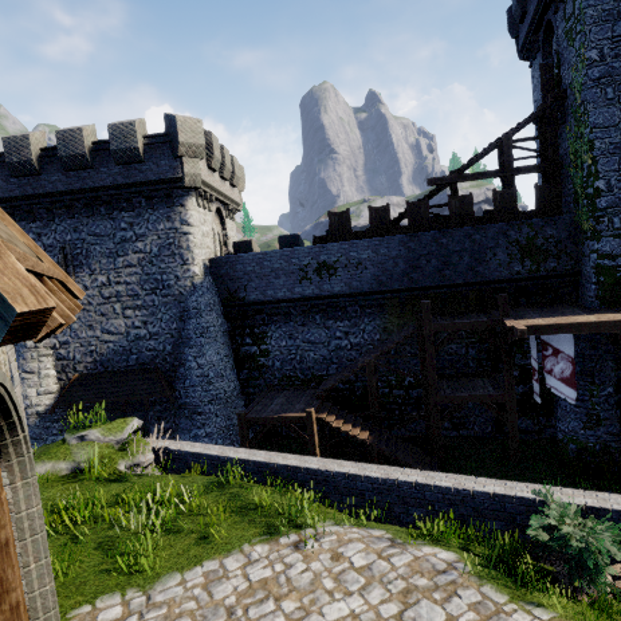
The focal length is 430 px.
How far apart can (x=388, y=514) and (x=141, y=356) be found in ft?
53.9

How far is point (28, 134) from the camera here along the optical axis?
2001cm

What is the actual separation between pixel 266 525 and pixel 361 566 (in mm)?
2074

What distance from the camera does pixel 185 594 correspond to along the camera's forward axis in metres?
6.46

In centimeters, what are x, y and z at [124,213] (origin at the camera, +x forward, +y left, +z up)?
(2122, 920, 481)

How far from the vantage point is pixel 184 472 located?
1204 centimetres

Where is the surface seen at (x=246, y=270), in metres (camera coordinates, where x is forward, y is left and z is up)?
(22.47, 3.36, 2.15)

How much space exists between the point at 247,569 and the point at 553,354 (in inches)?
525

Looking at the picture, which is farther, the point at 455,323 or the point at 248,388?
the point at 248,388

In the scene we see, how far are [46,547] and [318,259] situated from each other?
1719cm

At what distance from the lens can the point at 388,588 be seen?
6.13 m

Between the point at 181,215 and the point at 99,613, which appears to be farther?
the point at 181,215

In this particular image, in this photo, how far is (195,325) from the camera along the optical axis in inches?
842

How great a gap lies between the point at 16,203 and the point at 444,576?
23723 mm

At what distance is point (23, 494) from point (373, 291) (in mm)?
17254

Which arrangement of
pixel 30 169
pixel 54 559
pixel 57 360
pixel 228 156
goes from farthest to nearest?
pixel 228 156, pixel 57 360, pixel 30 169, pixel 54 559

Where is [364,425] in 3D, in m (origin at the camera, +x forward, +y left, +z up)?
(18.79, -2.34, -4.97)

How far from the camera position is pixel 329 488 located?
9913 mm

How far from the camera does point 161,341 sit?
71.8ft

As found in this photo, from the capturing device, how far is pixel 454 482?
8723 mm

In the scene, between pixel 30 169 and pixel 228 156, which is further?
pixel 228 156

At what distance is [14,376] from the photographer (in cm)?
649

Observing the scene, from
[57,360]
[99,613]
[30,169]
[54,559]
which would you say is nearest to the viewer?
[99,613]
